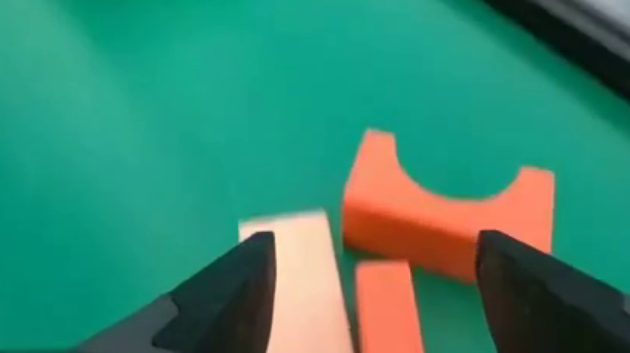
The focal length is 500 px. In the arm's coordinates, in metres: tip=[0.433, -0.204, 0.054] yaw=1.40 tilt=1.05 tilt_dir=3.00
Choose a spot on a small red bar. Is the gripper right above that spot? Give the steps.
Small red bar: pixel (389, 332)
Where the gripper would land: (369, 310)
Gap right in the picture: about 0.005 m
Gap up in the picture: about -0.006 m
Picture right, in the arm's axes = (cos(yaw), sin(yaw)) = (cos(1.40), sin(1.40)) = (0.170, 0.985)
Picture up, in the arm's axes = (-sin(yaw), cos(yaw)) = (-0.985, 0.170)
Move = gap right * picture right + gap up * picture up = 0.005 * (0.170, 0.985) + (-0.006) * (-0.985, 0.170) = (0.007, 0.004) m
New position = tip + move = (0.433, -0.204) + (0.007, 0.004) = (0.440, -0.200) m
Distance to move = sqrt(0.007^2 + 0.004^2) = 0.008 m
Lined up (within 0.02 m)? 0.008 < 0.02, so yes
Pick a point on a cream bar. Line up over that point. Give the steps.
Cream bar: pixel (300, 316)
Where the gripper would land: (369, 310)
Gap right in the picture: about -0.020 m
Gap up in the picture: about 0.003 m
Picture right, in the arm's axes = (cos(yaw), sin(yaw)) = (cos(1.40), sin(1.40)) = (0.170, 0.985)
Picture up, in the arm's axes = (-sin(yaw), cos(yaw)) = (-0.985, 0.170)
Move = gap right * picture right + gap up * picture up = -0.020 * (0.170, 0.985) + 0.003 * (-0.985, 0.170) = (-0.006, -0.019) m
New position = tip + move = (0.433, -0.204) + (-0.006, -0.019) = (0.427, -0.223) m
Distance to move = sqrt((-0.006)^2 + (-0.019)^2) = 0.01992 m
Lined up before moving (within 0.02 m)? 0.01992 < 0.02, so yes
